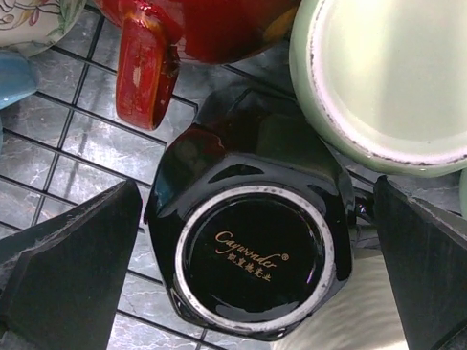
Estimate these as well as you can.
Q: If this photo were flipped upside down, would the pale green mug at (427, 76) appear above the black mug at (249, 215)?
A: No.
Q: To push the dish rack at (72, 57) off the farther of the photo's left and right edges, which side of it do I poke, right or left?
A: Left.
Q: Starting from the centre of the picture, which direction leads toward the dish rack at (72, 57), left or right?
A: Left.
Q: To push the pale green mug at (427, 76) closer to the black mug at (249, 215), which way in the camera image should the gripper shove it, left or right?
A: Left.
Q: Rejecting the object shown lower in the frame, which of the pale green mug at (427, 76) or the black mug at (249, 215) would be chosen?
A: The pale green mug.
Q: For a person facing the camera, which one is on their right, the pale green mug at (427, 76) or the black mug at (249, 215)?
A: The black mug.
